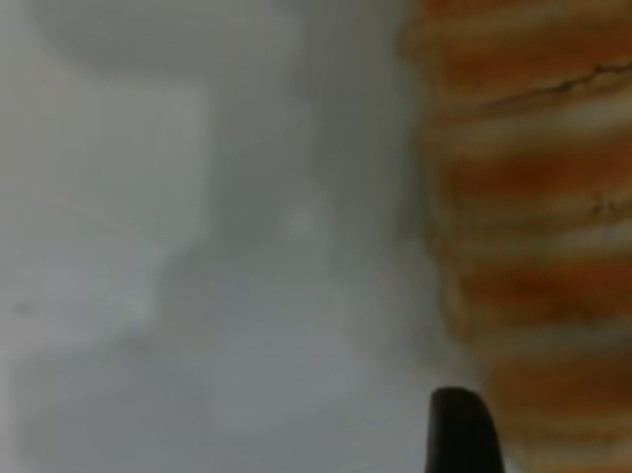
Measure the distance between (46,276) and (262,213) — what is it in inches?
1.78

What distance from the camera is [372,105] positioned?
174mm

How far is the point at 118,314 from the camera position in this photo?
17.6 centimetres

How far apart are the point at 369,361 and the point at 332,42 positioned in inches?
2.63

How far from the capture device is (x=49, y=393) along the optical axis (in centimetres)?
17.8

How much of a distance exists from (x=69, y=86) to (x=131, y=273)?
0.039 meters

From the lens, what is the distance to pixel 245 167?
0.569ft

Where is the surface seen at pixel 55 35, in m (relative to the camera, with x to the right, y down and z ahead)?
(-0.050, -0.038, 0.167)

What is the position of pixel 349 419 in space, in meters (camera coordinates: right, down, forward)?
(0.007, 0.040, 0.184)

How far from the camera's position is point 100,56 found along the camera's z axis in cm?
16.8

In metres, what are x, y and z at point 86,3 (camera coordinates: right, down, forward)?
(-0.044, -0.045, 0.166)

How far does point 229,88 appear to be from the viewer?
0.171 meters

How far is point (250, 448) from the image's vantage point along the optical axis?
18.4cm

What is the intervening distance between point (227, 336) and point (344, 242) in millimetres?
31

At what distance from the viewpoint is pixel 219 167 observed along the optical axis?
0.568ft

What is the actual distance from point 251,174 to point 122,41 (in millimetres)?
35

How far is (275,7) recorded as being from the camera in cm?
16.9

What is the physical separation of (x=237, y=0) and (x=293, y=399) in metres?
0.083
